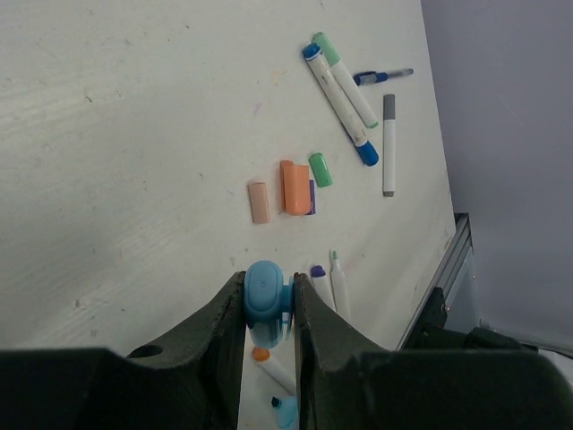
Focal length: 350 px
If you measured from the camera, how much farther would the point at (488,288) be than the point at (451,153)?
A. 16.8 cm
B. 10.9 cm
B

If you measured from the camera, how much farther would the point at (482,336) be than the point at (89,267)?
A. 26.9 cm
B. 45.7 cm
A

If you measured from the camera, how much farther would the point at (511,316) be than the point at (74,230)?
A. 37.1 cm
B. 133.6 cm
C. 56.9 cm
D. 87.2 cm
C

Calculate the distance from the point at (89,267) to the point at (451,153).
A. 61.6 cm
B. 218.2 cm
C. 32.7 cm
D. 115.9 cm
A

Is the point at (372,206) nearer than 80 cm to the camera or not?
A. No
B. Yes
B

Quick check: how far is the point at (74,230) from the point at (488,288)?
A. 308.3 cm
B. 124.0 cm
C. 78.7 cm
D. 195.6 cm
C

